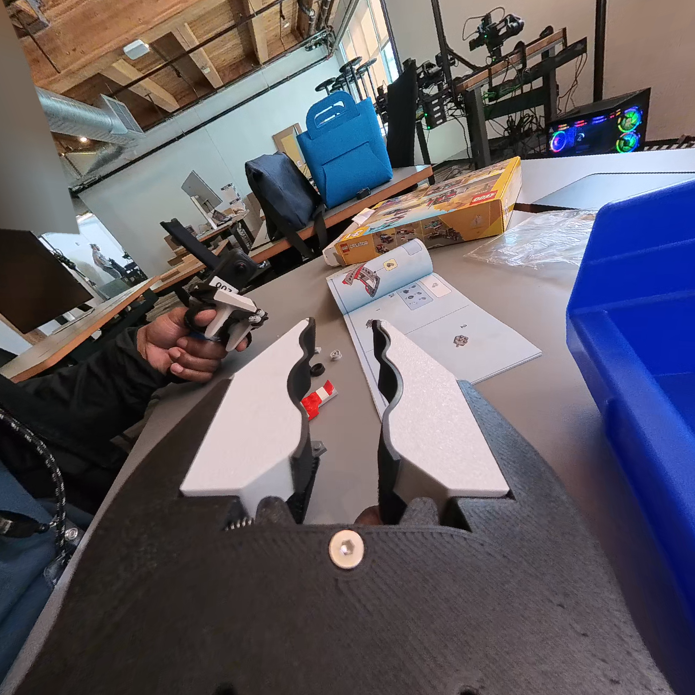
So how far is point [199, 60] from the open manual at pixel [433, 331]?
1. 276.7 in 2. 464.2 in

1

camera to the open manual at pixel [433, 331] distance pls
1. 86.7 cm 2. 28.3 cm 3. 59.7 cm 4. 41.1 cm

2

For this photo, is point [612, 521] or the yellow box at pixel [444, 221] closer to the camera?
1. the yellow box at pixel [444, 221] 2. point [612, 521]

2

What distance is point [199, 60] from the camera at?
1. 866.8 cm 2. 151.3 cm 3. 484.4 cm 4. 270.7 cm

3

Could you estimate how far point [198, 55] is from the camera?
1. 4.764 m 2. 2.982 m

1

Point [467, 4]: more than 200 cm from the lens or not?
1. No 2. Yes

2

